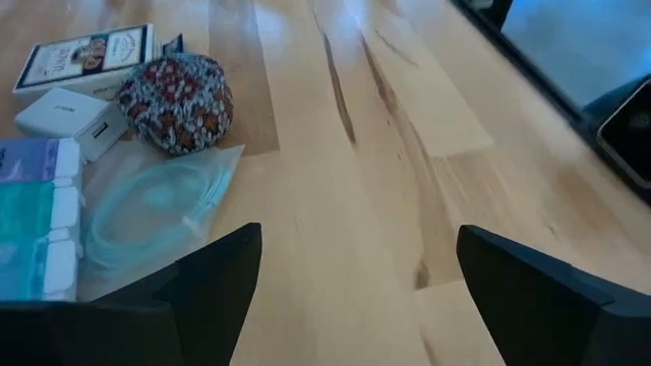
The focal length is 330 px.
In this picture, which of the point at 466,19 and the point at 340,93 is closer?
the point at 340,93

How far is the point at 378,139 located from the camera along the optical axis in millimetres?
216

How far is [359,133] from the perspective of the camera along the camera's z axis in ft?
0.72

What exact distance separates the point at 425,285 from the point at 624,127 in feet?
0.46

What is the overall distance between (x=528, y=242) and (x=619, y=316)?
12.7cm

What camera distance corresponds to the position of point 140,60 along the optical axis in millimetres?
243

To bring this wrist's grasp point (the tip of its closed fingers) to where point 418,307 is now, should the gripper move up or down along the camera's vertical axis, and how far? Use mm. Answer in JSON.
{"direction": "down", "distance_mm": 37}

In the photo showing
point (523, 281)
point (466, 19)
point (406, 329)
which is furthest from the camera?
point (466, 19)

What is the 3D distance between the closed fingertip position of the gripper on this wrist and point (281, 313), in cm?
6.6

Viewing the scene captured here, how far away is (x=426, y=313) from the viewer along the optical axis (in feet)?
0.49

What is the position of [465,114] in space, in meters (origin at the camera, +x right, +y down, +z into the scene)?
(0.095, -0.050, 0.228)

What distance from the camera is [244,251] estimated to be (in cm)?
9.0

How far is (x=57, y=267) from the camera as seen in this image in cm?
14.3

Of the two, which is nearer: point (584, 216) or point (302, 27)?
point (584, 216)

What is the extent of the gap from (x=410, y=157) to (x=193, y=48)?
0.709 ft

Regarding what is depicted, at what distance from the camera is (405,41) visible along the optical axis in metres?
0.29

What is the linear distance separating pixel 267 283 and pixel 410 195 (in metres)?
0.09

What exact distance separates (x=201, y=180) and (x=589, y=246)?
209 millimetres

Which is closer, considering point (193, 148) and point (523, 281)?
point (523, 281)

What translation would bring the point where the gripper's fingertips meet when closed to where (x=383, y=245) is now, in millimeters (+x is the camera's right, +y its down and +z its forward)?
(18, 12, 61)

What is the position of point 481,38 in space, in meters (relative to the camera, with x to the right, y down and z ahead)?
(0.134, -0.130, 0.286)

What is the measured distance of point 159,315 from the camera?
55mm

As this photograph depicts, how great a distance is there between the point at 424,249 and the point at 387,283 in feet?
0.09

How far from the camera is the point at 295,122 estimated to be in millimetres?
228

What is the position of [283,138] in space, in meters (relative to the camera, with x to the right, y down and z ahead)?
(-0.030, -0.032, 0.219)

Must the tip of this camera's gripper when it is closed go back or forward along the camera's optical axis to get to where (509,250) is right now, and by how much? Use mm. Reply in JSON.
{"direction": "back", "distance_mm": 25}

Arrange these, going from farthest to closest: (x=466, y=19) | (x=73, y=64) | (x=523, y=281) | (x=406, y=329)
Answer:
(x=466, y=19)
(x=73, y=64)
(x=406, y=329)
(x=523, y=281)
